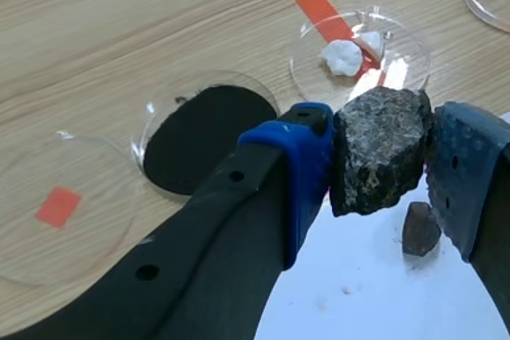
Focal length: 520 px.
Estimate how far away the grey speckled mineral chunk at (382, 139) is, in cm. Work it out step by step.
True span ≈ 3.4 cm
Edge pixels: (378, 210), (385, 89)
Span in the image = √((385 − 378)² + (210 − 89)²) = 121 px
Distance = focal length × true span ÷ span in the image = 520 × 3.4 ÷ 121 = 14.6 cm
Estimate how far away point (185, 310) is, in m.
0.073
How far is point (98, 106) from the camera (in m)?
0.318
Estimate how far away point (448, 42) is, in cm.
34.1
